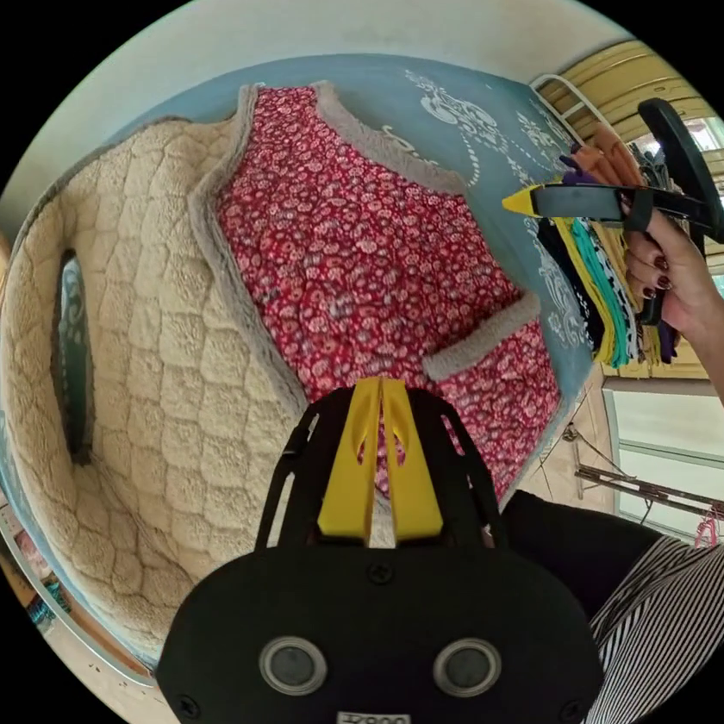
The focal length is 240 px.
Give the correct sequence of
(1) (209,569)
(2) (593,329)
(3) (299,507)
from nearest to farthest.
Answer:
(3) (299,507), (1) (209,569), (2) (593,329)

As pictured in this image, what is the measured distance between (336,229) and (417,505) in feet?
0.79

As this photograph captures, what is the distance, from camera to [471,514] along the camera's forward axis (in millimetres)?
57

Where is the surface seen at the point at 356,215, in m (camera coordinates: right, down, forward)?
(-0.008, -0.150, 0.227)

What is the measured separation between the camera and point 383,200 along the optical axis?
23.4cm

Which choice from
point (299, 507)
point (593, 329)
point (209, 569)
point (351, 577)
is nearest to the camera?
point (351, 577)

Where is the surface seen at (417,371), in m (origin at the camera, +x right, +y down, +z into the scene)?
(0.054, 0.008, 0.230)

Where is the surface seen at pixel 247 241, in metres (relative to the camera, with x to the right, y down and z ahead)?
(-0.109, -0.116, 0.206)

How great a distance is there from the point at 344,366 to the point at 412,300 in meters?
0.09

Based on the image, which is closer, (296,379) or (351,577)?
(351,577)

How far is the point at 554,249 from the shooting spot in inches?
13.40

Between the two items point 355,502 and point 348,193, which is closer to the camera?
point 355,502

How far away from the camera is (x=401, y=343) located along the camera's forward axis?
229mm

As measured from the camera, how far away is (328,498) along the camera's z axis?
0.07m

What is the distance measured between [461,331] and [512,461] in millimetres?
167

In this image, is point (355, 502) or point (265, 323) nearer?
point (355, 502)

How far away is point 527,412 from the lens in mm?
240

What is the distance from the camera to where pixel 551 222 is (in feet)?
1.06

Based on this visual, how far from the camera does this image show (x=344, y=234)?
225mm

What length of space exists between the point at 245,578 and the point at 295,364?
18.1 cm

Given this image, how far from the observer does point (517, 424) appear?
0.781ft

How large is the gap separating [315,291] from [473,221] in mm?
222

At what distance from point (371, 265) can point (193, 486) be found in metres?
0.28
